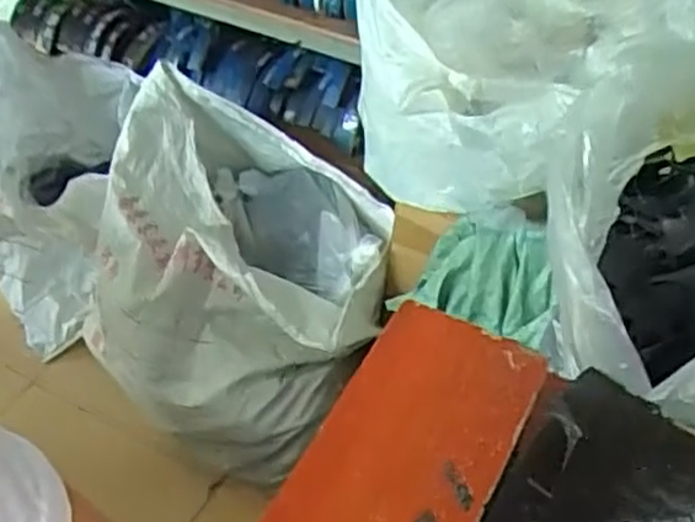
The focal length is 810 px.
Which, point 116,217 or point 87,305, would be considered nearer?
point 116,217

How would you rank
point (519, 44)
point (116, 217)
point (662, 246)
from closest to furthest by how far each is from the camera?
point (662, 246)
point (519, 44)
point (116, 217)

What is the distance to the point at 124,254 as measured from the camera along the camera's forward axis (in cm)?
134.6

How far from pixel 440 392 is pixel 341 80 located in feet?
3.372

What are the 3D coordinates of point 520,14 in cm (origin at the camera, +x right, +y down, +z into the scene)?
(22.7, -32.3, 106.1)

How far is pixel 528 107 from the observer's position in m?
0.998

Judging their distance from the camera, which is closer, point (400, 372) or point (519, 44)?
point (400, 372)

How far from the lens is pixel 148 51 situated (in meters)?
1.497

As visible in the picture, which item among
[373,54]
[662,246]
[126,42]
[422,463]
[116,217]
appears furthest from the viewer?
[126,42]

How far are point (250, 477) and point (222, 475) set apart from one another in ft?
0.205

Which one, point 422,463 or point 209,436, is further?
point 209,436

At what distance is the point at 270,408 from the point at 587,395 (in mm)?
977

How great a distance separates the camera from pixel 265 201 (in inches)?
59.65

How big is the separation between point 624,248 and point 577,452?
0.359 metres

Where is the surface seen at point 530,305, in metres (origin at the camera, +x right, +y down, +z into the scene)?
(0.299, 0.073, 1.323)

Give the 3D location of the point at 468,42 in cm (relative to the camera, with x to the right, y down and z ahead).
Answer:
(15.4, -27.9, 103.6)

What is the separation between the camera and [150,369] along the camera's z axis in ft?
4.614

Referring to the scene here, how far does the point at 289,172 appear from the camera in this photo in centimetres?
148.5

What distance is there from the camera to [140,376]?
4.694ft

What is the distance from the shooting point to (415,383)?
20.37 inches

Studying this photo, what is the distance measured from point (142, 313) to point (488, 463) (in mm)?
935

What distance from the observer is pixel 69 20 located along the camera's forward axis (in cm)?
154.0

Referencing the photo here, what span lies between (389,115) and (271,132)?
0.408 m
